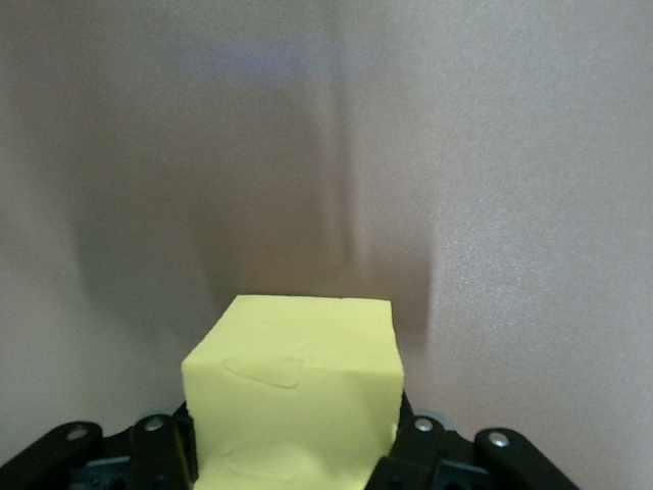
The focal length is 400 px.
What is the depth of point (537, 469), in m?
0.094
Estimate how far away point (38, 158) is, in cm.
16.2
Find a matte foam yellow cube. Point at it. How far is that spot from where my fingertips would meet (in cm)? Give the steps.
Where the fingertips would meet: pixel (304, 398), depth ≈ 16.4 cm
Matte foam yellow cube: pixel (293, 383), depth ≈ 10.6 cm
Ahead = object depth - fingertip depth = 10.6 - 16.4 = -5.8 cm
Right of the fingertips ≈ 0.1 cm
Down from the fingertips ≈ -2.6 cm
Distance = sqrt(ahead^2 + right^2 + down^2) = sqrt((-5.8)^2 + 0.1^2 + (-2.6)^2) = 6.4 cm
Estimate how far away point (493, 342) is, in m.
0.160
